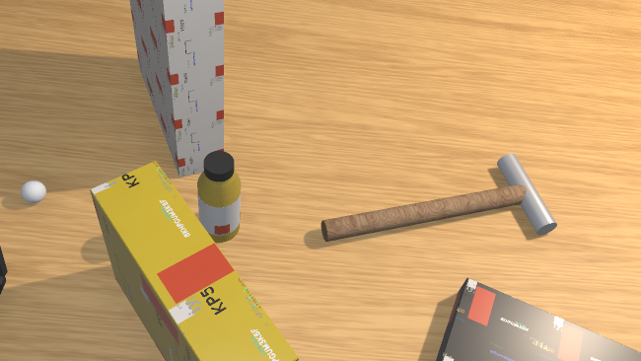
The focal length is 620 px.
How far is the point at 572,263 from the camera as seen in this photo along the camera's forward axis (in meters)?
0.73

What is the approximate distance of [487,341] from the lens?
620 mm

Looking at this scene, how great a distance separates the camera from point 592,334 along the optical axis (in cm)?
63.9

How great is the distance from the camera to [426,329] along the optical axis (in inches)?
25.96

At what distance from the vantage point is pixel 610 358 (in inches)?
24.60

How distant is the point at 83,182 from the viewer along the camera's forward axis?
72.0 cm

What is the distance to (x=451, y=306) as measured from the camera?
0.68 m

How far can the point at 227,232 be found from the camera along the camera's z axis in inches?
26.81

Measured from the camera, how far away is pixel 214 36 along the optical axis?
59.2 cm
